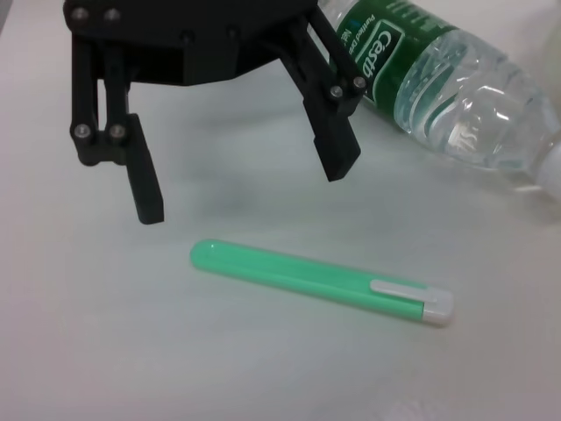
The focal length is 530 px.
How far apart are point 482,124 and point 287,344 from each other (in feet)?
0.474

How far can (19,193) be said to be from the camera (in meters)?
0.312

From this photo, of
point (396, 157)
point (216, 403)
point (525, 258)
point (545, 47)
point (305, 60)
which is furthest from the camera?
point (545, 47)

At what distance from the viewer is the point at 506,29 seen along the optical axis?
0.380 m

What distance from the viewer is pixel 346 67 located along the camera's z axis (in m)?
0.194

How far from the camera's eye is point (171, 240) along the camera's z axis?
286 millimetres

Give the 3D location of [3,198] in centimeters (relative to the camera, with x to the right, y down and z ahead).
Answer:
(-16.4, -0.8, 31.1)

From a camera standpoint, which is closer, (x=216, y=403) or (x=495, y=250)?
(x=216, y=403)

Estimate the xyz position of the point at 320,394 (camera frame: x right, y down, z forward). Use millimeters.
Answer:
(15, 79, 231)

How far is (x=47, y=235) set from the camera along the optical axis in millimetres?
293

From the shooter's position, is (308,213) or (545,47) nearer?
(308,213)

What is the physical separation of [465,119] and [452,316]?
0.323 ft

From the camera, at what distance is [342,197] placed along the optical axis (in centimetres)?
29.6

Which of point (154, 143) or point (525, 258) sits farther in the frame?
point (154, 143)

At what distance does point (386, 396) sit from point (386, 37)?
185mm

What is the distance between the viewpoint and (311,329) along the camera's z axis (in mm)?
249

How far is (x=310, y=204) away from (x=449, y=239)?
0.075m

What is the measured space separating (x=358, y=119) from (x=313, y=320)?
0.461 feet

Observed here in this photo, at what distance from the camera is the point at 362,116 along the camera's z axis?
0.336 m

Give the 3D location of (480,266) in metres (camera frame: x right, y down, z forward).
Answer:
(0.096, 0.027, 0.264)

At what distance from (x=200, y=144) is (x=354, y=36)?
0.112 meters

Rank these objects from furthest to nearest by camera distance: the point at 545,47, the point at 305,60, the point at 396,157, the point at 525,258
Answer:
the point at 545,47, the point at 396,157, the point at 525,258, the point at 305,60

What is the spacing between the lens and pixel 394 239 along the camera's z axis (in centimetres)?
27.7
